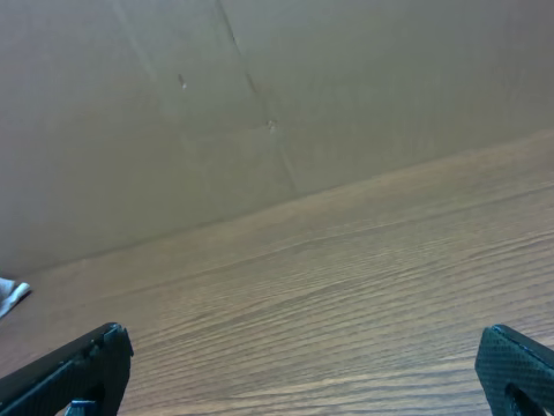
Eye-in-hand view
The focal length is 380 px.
what depth is pixel (232, 297) at
Give it in cm. Format: JSON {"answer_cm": 46.0}
what depth is pixel (294, 347) at
Give it in cm. Format: JSON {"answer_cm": 34.8}
what depth is pixel (209, 72) at
Give it in cm. Format: JSON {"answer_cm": 56.4}
what depth is pixel (187, 377) at
Give it in cm. Format: JSON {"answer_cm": 36.8}
